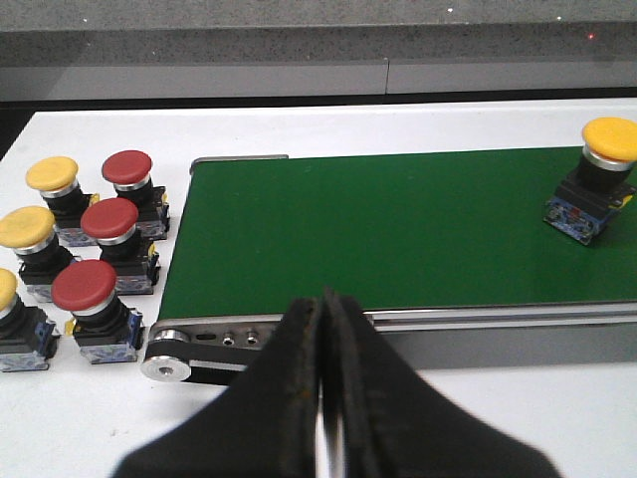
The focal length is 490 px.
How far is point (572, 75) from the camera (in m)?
0.568
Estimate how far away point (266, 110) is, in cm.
57.7
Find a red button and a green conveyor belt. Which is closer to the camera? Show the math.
Red button: pixel (85, 284), depth ~ 30.2 cm
Green conveyor belt: pixel (436, 229), depth ~ 33.7 cm
Comparison: 30.2 < 33.7
Closer to the camera: red button
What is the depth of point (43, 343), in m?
0.338
